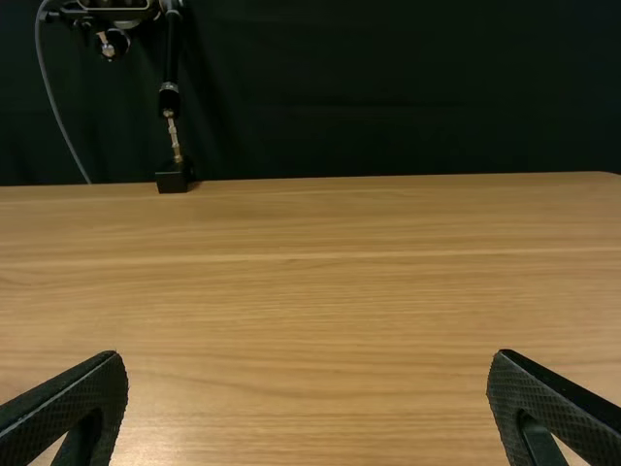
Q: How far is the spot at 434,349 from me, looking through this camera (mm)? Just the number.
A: 299
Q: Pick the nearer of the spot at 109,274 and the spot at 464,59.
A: spot at 109,274
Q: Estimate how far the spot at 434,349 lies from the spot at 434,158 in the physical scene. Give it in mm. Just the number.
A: 483
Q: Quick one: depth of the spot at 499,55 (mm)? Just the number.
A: 613
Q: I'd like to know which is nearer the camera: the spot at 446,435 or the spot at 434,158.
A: spot at 446,435
